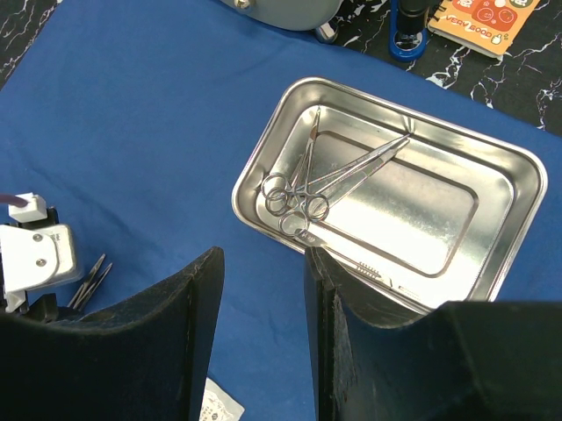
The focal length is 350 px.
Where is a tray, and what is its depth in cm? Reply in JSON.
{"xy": [432, 231], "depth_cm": 32.2}
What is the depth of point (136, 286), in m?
0.39
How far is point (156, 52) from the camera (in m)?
0.44
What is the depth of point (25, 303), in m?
0.27
